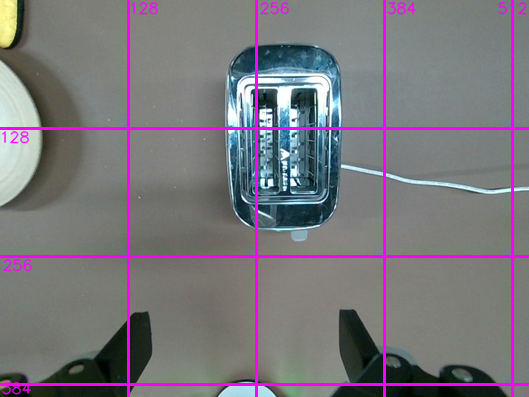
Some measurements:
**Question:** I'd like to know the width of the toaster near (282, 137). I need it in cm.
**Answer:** about 15.4 centimetres

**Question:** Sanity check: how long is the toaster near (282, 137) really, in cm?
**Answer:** about 24.5 centimetres

